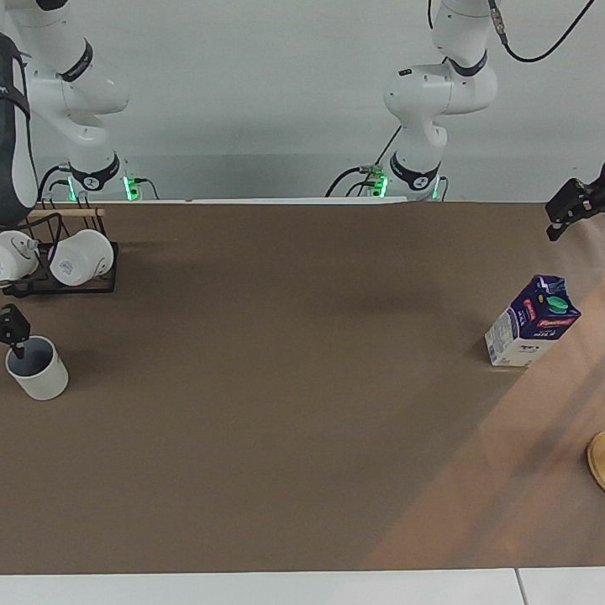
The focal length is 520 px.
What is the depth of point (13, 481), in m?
0.854
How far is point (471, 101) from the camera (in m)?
1.131
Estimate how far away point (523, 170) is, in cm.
201.6
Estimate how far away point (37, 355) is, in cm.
93.5
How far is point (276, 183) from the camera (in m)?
2.027
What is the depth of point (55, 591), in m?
0.765
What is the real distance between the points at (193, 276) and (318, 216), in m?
0.340
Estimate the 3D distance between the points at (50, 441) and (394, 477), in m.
0.593
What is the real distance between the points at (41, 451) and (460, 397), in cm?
75.3
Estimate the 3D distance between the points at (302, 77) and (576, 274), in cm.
101.4
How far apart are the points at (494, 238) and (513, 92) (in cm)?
84.5
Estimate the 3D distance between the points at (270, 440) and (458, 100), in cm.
82.7
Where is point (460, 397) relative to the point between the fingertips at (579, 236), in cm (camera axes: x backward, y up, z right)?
-20.6, -27.1, -9.3
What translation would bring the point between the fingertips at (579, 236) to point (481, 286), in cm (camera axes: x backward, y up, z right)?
-35.5, -6.1, 1.2
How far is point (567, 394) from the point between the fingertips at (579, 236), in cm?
36.2
